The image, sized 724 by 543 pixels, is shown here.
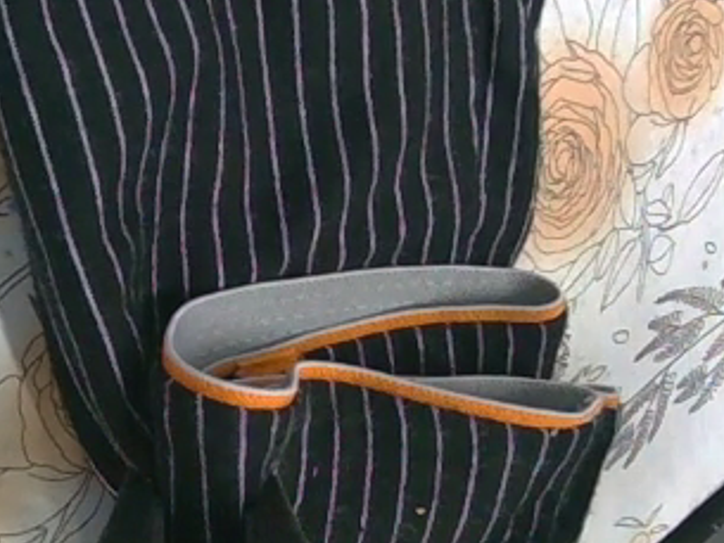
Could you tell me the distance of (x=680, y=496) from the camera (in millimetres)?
262

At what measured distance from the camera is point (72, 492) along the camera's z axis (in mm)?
148

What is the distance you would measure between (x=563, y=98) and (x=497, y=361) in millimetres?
61

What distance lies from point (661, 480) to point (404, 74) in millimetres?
138

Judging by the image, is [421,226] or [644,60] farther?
[644,60]

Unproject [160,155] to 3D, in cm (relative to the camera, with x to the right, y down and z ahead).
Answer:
(-2.8, -1.6, 14.1)

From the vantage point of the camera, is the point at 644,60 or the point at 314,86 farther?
the point at 644,60

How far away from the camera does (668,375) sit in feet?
0.815

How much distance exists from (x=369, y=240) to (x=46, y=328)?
2.10 inches

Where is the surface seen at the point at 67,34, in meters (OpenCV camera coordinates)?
(-0.038, -0.030, 0.130)

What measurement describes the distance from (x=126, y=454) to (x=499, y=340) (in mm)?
63

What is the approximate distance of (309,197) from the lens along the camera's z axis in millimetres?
157

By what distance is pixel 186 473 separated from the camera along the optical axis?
0.412 ft

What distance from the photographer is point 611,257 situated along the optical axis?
8.85 inches

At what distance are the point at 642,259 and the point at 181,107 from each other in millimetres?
125

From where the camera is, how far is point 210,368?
13.4 cm

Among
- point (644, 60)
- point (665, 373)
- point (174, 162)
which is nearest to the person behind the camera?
point (174, 162)

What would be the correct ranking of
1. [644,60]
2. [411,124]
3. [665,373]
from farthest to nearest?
[665,373], [644,60], [411,124]

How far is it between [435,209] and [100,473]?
6.9cm

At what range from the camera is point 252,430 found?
12.6 cm

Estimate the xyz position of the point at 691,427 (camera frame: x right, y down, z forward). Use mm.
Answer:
(80, 39, 259)

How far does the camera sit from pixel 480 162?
177 mm
